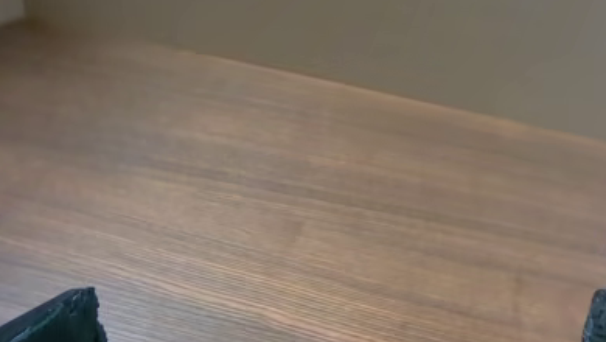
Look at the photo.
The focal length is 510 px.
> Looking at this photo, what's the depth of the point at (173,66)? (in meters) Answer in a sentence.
From the viewpoint of this photo, the point at (173,66) is 0.632 meters away.
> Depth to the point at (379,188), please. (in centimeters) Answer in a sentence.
The depth of the point at (379,188) is 45.0 centimeters.
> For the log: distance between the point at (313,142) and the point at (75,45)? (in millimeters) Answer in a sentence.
The distance separating the point at (313,142) and the point at (75,45) is roughly 354 millimeters.
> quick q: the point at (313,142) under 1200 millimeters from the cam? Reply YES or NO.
YES
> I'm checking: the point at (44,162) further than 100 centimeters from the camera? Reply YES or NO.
NO
